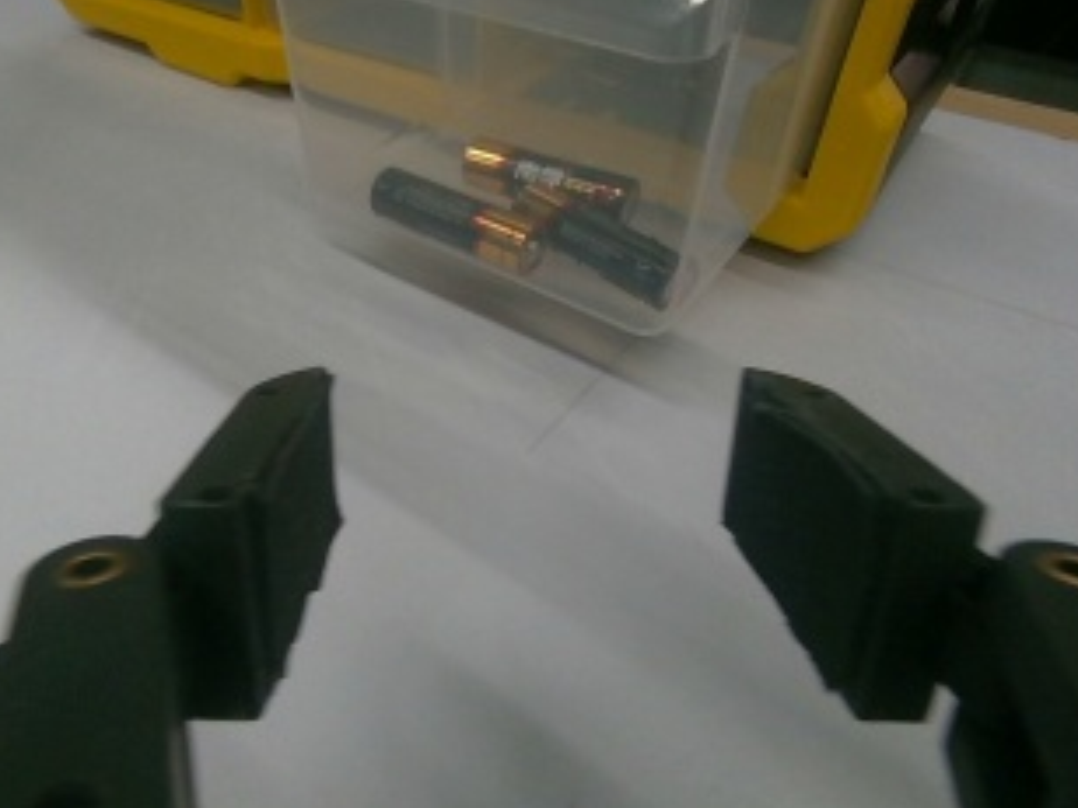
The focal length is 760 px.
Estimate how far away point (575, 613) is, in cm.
15.0
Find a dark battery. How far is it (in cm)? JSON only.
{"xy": [617, 253], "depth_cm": 17.1}
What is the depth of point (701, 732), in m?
0.133
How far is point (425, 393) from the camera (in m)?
0.196
